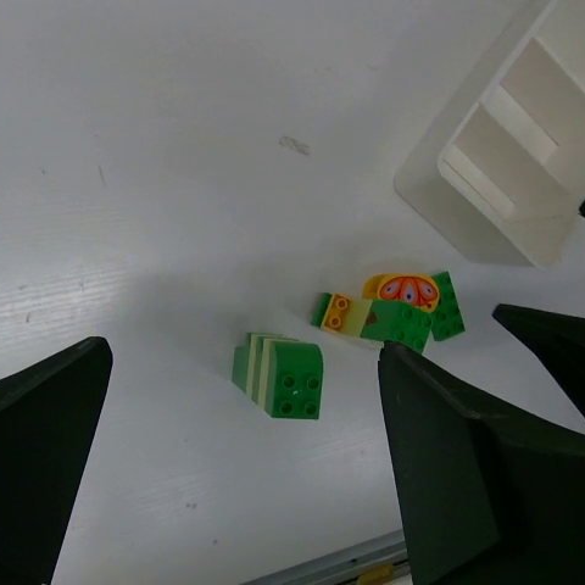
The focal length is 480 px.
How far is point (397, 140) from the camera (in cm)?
47.0
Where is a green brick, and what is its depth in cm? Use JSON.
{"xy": [393, 319], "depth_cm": 33.1}
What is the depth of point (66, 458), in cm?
11.9
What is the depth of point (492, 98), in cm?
49.1
